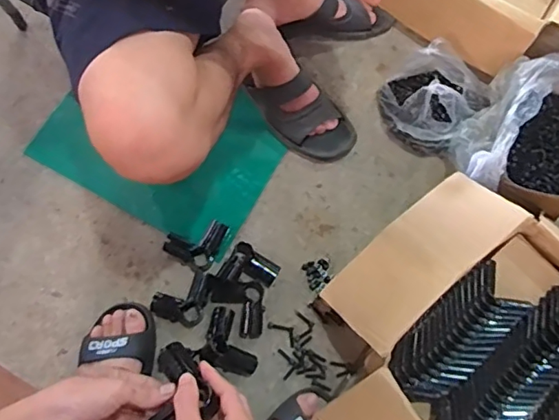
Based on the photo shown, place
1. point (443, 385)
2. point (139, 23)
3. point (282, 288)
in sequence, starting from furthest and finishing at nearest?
point (282, 288) > point (443, 385) > point (139, 23)

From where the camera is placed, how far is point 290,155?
941mm

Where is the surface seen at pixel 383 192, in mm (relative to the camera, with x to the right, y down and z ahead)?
(177, -31, 931)

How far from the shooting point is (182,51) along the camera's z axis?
60.6cm

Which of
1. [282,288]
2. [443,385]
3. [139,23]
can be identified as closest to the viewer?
[139,23]

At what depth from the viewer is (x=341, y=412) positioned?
749 millimetres

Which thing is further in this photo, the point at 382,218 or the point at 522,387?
the point at 382,218

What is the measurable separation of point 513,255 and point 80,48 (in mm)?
663

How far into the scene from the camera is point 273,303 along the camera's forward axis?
34.35 inches

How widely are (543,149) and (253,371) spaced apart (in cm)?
58.3

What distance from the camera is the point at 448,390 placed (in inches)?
29.18

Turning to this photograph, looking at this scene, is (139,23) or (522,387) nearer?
(139,23)

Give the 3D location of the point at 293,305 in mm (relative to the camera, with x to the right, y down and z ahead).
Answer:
(22, 151, 875)

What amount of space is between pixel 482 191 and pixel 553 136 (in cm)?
19.6

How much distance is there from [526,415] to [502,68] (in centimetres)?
55.0

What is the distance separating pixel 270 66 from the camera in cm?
86.0

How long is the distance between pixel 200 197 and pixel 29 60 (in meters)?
0.415

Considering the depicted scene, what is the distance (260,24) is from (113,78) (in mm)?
379

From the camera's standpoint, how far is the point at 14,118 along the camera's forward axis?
939 millimetres

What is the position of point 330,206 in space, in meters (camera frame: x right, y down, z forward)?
(0.087, -0.007, 0.921)

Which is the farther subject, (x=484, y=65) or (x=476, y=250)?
(x=484, y=65)

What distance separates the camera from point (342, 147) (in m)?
0.933

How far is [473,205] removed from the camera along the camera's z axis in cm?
80.2
